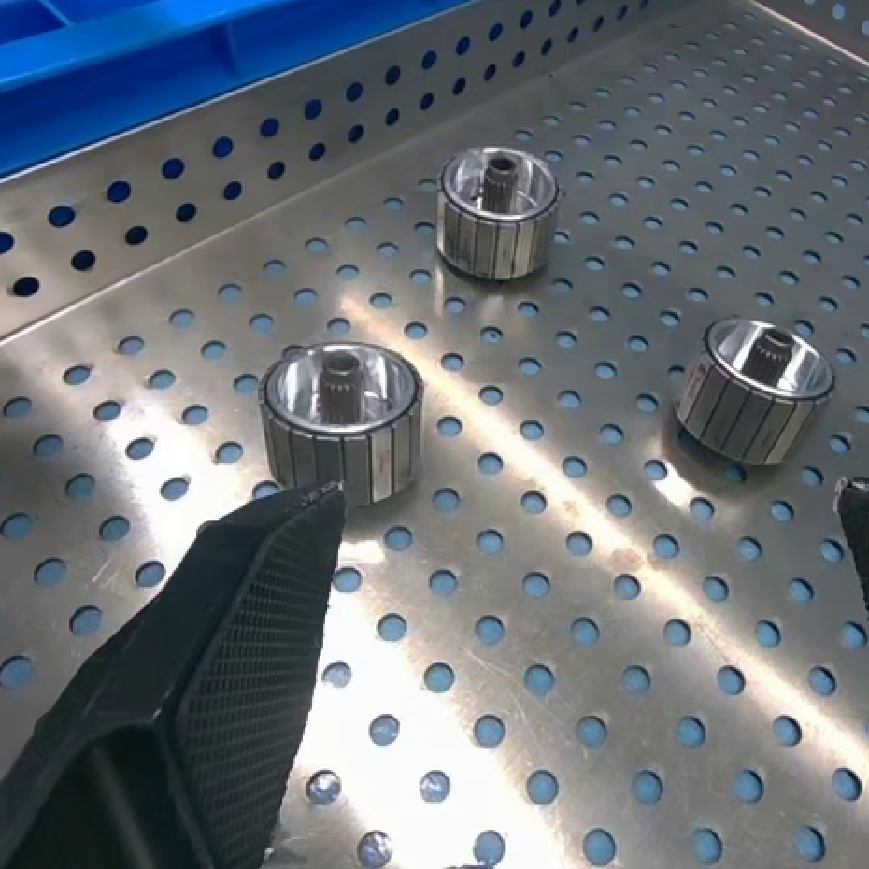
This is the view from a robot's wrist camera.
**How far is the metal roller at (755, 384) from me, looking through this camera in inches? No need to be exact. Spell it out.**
seven inches

